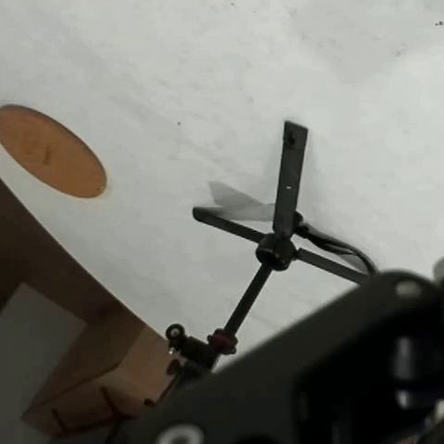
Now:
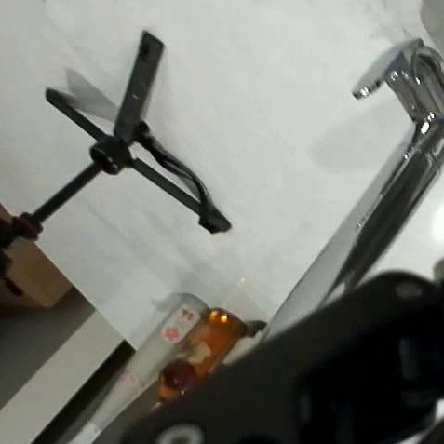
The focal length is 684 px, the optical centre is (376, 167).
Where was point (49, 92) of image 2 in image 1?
[196, 211]
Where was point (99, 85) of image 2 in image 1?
[244, 189]
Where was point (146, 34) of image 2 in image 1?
[288, 124]
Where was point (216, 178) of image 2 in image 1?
[379, 246]
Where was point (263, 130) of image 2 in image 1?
[425, 183]
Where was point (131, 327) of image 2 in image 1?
hidden
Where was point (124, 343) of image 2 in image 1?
out of view
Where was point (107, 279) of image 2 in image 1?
hidden
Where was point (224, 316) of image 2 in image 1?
hidden
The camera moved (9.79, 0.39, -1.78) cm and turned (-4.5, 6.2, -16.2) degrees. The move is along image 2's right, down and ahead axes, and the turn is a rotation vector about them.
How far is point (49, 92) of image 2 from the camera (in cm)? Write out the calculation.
Same point in image 1: (196, 211)
Lens distortion: small
With the camera's turn undone = (196, 211) rotated by (4.5, -6.2, 16.2) degrees = (117, 94)
Parallax in x = 117 − 49 = 68 px
Pixels from centre = 117 − 376 = -259 px
Depth = (focal length × move right − pixels from centre × move ahead) / parallax = (684 × 9.79 − (-259) × (-1.78)) / 68 = (6696.36 − 461.02) / 68 = 6235.34 / 68 = 91.7 cm
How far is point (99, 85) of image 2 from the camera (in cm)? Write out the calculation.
Same point in image 1: (244, 189)
Lens distortion: small
With the camera's turn undone = (244, 189) rotated by (4.5, -6.2, 16.2) degrees = (172, 86)
Parallax in x = 172 − 99 = 73 px
Pixels from centre = 172 − 376 = -204 px
Depth = (focal length × move right − pixels from centre × move ahead) / parallax = (684 × 9.79 − (-204) × (-1.78)) / 73 = (6696.36 − 363.12) / 73 = 6333.24 / 73 = 86.8 cm
